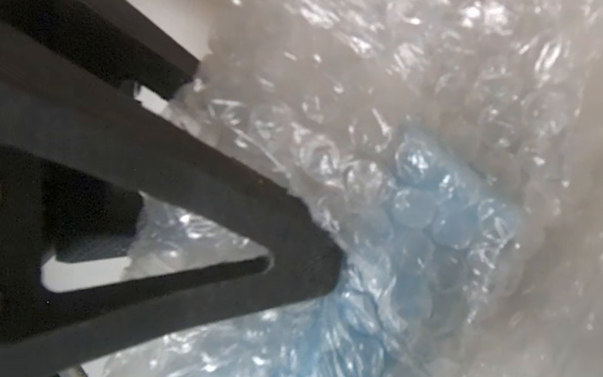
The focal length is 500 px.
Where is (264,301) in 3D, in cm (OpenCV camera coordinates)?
(-0.7, 2.4, 11.9)

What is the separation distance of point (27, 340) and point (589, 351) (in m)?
0.123

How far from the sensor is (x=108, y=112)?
9.5cm

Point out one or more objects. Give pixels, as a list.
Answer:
- pale blue vase (413, 222)

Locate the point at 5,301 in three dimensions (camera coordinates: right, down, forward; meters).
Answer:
(-0.051, 0.019, 0.106)

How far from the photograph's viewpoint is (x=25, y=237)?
106 mm

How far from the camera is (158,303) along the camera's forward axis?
114 mm

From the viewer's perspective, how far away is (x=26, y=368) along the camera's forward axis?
0.110 m

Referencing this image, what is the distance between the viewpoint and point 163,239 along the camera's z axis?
0.128 meters

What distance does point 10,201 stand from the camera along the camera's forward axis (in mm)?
101

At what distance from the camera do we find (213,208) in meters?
0.103

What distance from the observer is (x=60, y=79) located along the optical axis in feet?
0.315
